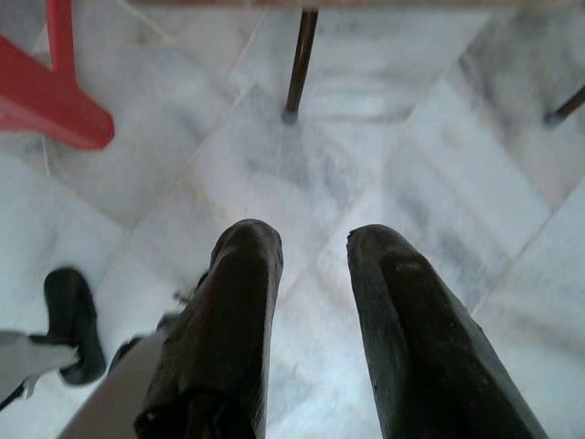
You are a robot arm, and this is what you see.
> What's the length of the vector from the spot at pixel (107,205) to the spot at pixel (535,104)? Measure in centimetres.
They're about 78.2 centimetres apart.
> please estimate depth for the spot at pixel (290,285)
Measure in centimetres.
Approximately 63.8 centimetres.
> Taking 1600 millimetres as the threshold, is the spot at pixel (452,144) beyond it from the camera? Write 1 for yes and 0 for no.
0
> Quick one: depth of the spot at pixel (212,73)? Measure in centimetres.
It's roughly 63.3 centimetres from the lens.
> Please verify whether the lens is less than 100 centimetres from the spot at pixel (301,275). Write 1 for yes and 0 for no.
1
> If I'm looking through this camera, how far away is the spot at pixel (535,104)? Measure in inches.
The camera is 26.1 inches from the spot at pixel (535,104).
